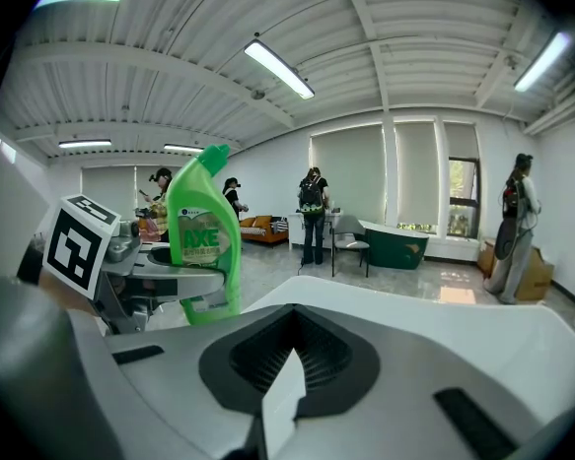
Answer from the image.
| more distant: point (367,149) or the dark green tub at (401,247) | point (367,149) |
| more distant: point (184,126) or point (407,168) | point (184,126) |
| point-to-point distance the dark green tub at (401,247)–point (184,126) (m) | 4.73 |
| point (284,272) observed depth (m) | 2.09 |
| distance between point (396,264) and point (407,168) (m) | 1.69 |
